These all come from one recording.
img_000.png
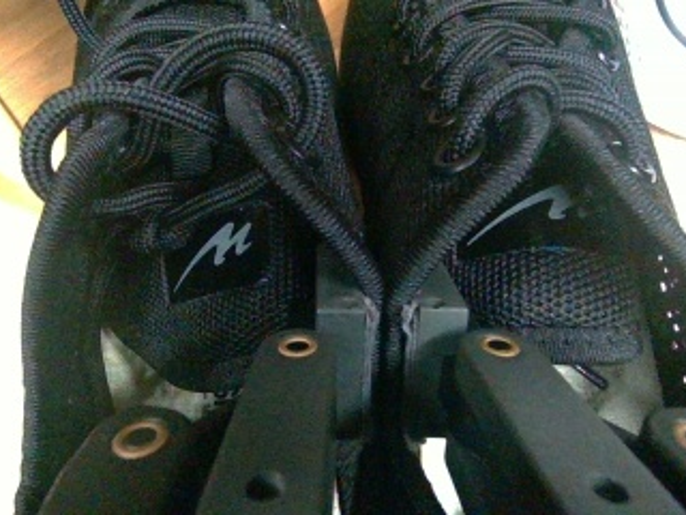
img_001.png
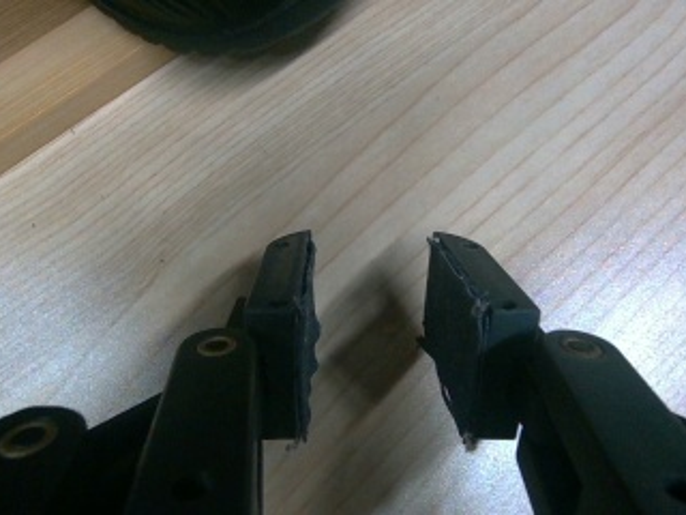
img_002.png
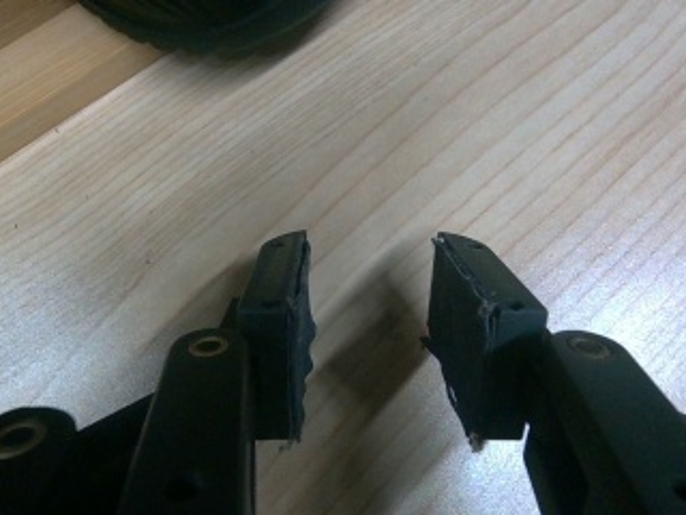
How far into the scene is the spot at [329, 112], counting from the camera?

128 mm

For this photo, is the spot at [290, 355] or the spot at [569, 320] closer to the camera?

The spot at [290, 355]

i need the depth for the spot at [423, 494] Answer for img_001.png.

106 mm

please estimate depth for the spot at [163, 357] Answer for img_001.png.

112 mm

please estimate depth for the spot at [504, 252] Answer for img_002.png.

120 mm

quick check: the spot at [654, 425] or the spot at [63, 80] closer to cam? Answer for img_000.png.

The spot at [654, 425]

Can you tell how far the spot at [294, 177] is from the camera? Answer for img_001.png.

124 mm

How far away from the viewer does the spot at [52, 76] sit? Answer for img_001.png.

119 mm

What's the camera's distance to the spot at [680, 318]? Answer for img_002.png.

118 mm

